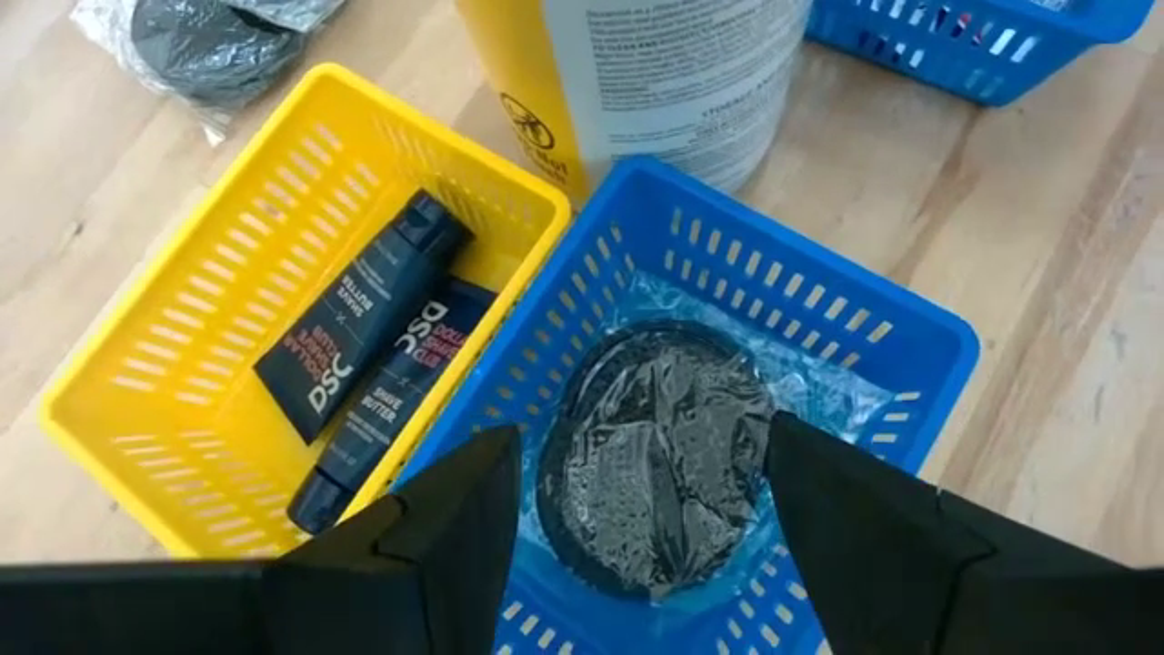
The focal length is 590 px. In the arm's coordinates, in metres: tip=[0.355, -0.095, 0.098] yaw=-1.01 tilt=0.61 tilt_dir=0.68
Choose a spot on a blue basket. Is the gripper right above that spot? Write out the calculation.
Blue basket: at (661, 226)
Where the gripper would land: (640, 461)
Error right in the image ≈ 0.008 m
Error up in the image ≈ 0.075 m
Image right, in the arm's axes = (cos(yaw), sin(yaw)) = (cos(-1.01), sin(-1.01)) = (0.532, -0.847)
Image up, in the arm's axes = (-sin(yaw), cos(yaw)) = (0.847, 0.532)
Move = error right * image right + error up * image up = 0.008 * (0.532, -0.847) + 0.075 * (0.847, 0.532) = (0.068, 0.033) m
Goal = tip + move = (0.355, -0.095) + (0.068, 0.033) = (0.423, -0.062) m
Length of the move = sqrt(0.068^2 + 0.033^2) = 0.076 m
Lined up (within 0.02 m)? 0.076 >= 0.02, so no
